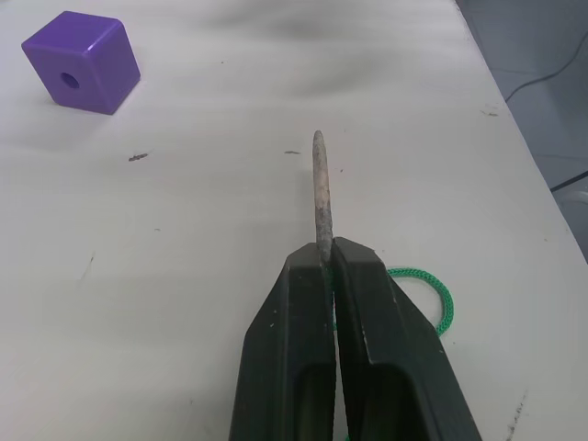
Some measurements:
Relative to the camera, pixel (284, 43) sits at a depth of 20.5 centimetres.
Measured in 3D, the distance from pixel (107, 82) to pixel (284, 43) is 9.9 centimetres.
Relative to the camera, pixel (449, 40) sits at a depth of 21.1 centimetres.
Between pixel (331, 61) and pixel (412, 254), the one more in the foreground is pixel (412, 254).
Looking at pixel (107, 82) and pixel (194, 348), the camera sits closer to pixel (194, 348).
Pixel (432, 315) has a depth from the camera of 11.4 centimetres.
